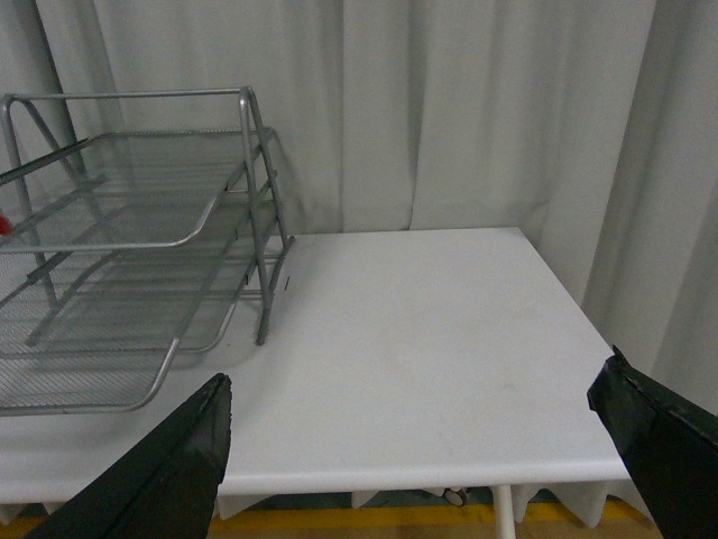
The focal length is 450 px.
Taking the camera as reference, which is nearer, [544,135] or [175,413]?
[175,413]

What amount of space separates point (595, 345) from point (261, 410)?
0.378 metres

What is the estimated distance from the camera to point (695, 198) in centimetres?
63.9

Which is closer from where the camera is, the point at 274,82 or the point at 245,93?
the point at 245,93

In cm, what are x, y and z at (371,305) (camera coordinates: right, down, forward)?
(1.6, 4.0, 58.4)

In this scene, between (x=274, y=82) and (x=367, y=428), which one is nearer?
(x=367, y=428)

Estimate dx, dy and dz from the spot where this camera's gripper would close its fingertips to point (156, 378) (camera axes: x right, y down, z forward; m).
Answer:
(-0.168, 0.059, 0.250)

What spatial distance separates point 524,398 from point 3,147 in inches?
29.81

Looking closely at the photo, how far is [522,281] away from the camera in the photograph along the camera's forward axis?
25.08 inches

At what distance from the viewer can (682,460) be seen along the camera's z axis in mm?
75

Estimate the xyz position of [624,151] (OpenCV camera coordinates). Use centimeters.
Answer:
(39.7, -18.6, 66.4)

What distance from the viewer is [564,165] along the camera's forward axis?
2.212 ft

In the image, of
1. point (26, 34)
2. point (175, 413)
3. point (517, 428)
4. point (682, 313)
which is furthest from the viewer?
point (682, 313)

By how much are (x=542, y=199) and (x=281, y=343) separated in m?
0.492

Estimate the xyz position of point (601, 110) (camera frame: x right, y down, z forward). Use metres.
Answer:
(0.336, -0.228, 0.614)

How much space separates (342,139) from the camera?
2.179 ft

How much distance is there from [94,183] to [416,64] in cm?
48.5

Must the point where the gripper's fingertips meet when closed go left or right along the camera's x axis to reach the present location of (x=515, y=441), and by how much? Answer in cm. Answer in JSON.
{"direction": "right", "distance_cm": 13.2}

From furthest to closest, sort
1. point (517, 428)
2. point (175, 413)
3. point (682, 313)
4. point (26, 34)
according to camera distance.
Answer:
point (682, 313), point (26, 34), point (517, 428), point (175, 413)

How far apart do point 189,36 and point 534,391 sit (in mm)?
608

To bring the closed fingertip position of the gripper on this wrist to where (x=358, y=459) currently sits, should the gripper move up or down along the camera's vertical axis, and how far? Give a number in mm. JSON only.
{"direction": "down", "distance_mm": 137}

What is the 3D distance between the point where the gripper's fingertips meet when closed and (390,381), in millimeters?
377

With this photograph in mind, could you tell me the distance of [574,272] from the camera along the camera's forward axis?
0.722 meters

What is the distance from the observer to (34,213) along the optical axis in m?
0.515

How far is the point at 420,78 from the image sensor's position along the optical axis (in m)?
0.627

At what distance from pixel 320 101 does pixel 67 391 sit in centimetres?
47.4

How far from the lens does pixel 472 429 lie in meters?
0.411
